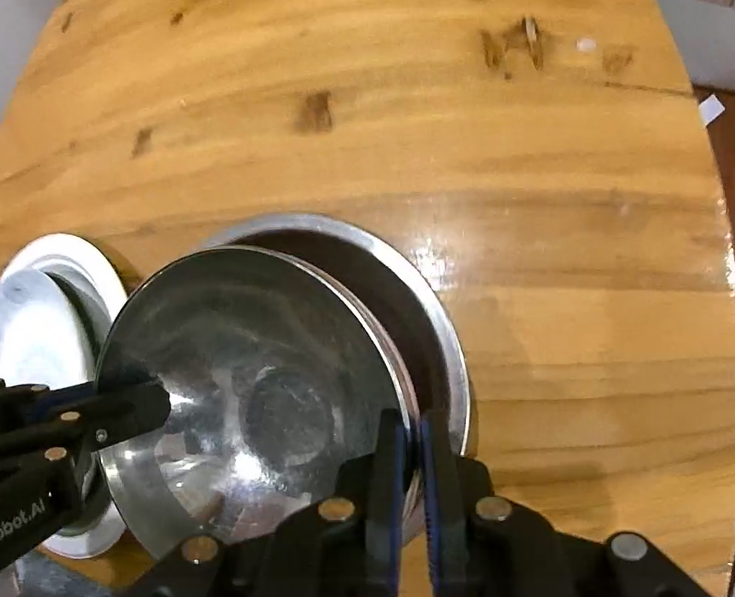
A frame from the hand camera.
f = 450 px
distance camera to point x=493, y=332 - 0.203 meters.
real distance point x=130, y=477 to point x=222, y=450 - 0.040 meters.
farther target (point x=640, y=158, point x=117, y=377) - Point x=640, y=158.
